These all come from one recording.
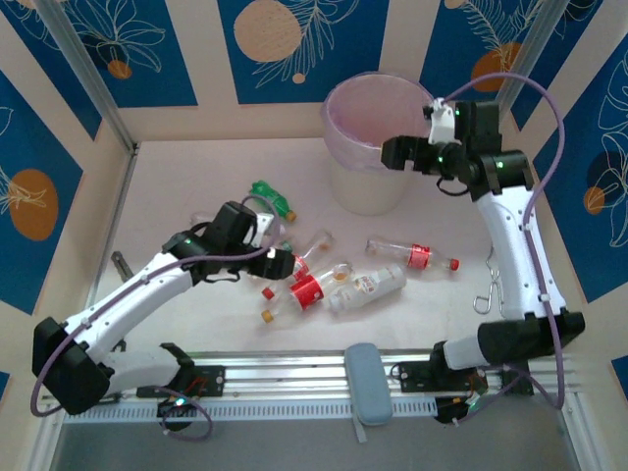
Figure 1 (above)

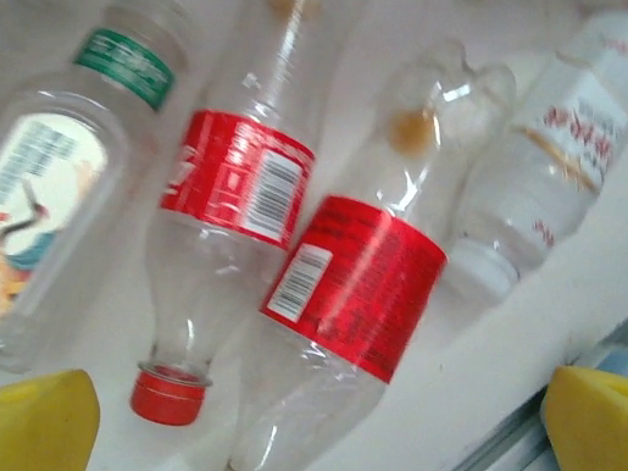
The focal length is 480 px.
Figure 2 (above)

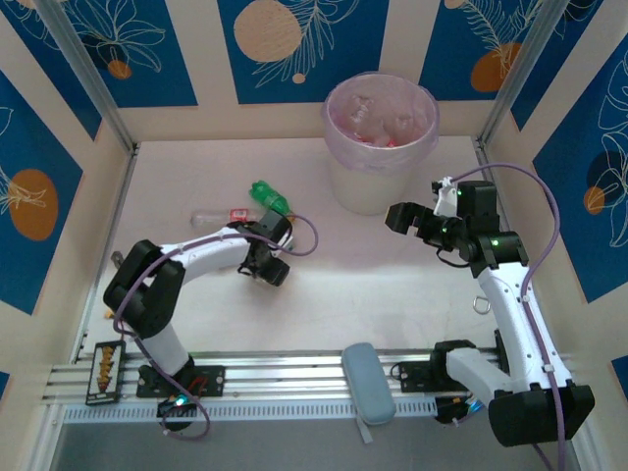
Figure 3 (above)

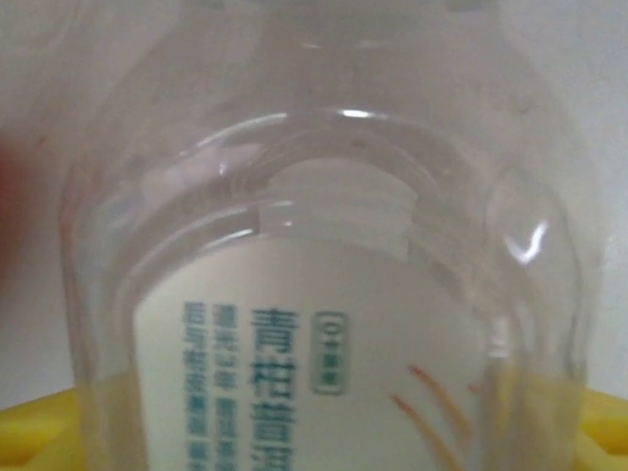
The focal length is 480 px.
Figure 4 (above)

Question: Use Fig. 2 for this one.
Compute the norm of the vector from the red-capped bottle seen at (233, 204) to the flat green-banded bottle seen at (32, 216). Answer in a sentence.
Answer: It's about 71 millimetres.

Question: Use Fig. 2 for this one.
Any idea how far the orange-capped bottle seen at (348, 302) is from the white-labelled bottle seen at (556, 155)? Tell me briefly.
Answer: Around 146 millimetres, point to point.

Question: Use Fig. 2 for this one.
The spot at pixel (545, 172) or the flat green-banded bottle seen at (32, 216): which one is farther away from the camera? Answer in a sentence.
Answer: The spot at pixel (545, 172), it's more distant.

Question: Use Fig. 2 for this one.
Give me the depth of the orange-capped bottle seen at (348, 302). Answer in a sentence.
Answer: Its depth is about 200 millimetres.

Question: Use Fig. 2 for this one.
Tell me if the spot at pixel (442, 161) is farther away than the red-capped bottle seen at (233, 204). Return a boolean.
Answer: true

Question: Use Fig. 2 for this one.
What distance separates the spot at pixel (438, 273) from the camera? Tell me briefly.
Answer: Close to 221 millimetres.

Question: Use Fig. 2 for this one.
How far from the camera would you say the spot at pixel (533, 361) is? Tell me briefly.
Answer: Roughly 319 millimetres.

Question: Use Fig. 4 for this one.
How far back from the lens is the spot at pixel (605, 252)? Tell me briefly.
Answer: Estimated at 97 millimetres.

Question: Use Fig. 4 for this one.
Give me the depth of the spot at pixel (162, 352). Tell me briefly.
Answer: Depth: 49 millimetres.

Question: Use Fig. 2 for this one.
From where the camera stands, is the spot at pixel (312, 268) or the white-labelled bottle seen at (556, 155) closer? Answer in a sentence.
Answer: The spot at pixel (312, 268) is closer.

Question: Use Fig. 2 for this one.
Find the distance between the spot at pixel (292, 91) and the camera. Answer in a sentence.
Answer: That's 207 millimetres.

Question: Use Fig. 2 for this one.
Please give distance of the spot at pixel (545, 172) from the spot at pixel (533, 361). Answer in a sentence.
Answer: My estimate is 136 millimetres.

